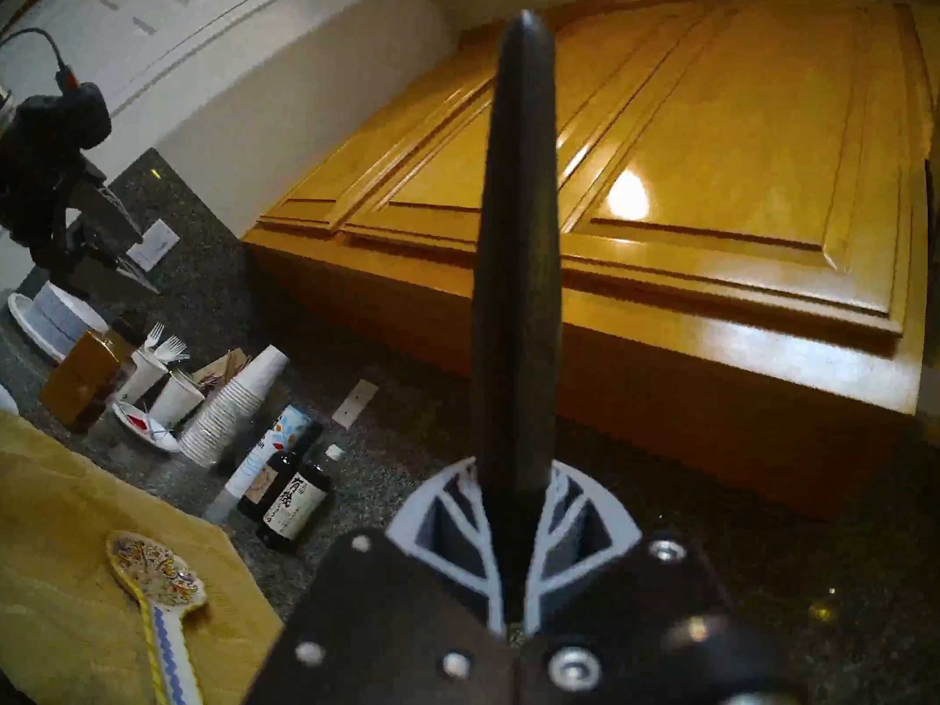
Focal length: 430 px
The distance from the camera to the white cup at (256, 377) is 88.2 centimeters.
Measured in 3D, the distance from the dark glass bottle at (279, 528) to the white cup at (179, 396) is 40.0 centimeters.
